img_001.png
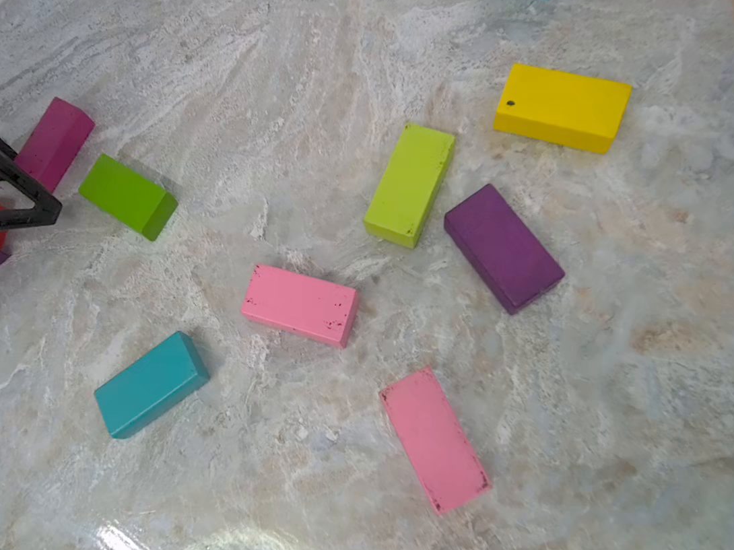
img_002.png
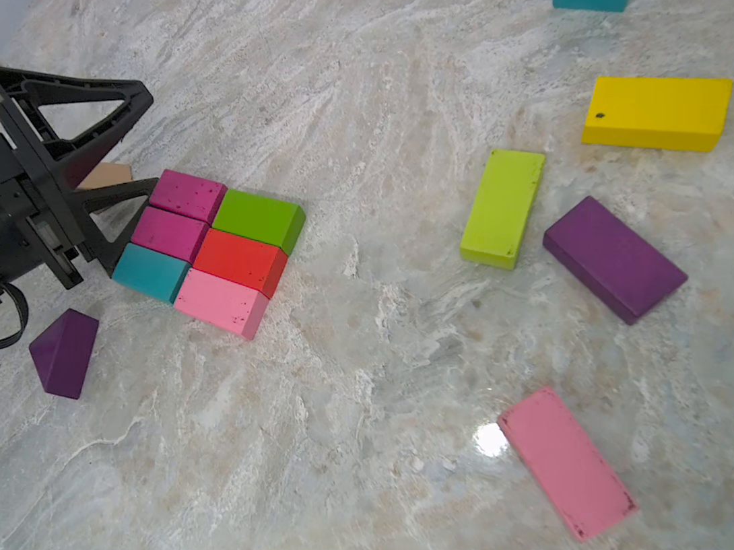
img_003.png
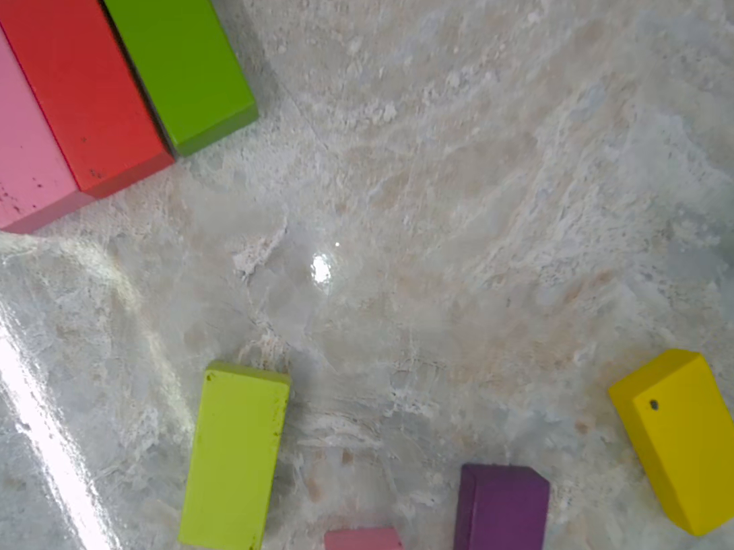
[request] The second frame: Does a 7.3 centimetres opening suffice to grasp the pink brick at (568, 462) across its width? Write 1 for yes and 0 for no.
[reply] 1
